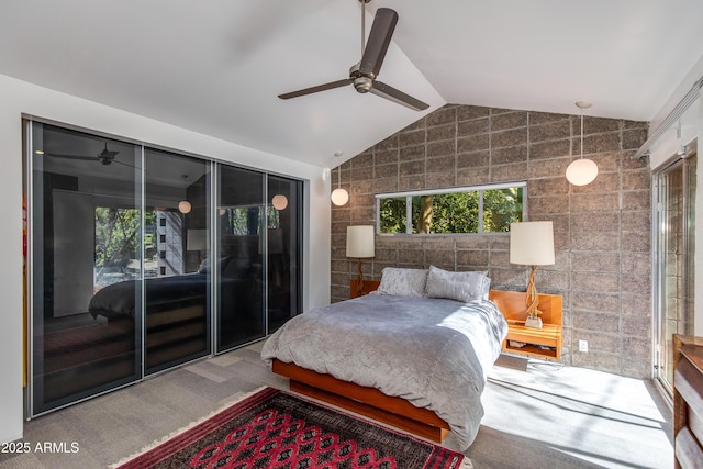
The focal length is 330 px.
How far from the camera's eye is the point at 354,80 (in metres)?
2.11

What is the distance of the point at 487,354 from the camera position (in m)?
2.66

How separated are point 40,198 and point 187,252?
129 centimetres

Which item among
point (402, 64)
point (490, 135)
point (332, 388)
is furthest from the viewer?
point (490, 135)

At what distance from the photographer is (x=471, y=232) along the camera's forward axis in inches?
167

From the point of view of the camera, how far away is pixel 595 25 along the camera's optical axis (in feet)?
6.59

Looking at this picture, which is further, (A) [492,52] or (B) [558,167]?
(B) [558,167]

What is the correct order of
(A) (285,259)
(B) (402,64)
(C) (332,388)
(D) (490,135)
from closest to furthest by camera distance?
(C) (332,388), (B) (402,64), (D) (490,135), (A) (285,259)

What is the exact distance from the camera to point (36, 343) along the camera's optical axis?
2.52 metres

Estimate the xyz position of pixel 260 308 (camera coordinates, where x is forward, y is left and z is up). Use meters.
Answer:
(4.44, 1.21, -0.98)

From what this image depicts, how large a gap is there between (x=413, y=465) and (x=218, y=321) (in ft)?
8.94

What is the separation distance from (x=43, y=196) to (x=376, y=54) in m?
2.69

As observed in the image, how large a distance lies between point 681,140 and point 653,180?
954 millimetres

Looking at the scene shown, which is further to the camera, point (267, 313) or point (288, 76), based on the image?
point (267, 313)

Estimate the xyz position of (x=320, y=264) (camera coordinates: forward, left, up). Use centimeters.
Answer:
(523, 49, -47)

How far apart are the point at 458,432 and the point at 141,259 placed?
3.06 metres

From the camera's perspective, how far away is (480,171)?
4.13 meters

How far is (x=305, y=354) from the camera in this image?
272 centimetres

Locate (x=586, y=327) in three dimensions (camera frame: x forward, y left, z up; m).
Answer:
(3.52, -2.48, -0.99)

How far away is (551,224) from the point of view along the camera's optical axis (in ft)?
11.2

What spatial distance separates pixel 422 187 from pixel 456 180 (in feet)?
1.53

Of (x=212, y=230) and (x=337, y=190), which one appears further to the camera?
(x=337, y=190)

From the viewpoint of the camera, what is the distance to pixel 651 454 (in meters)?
2.10
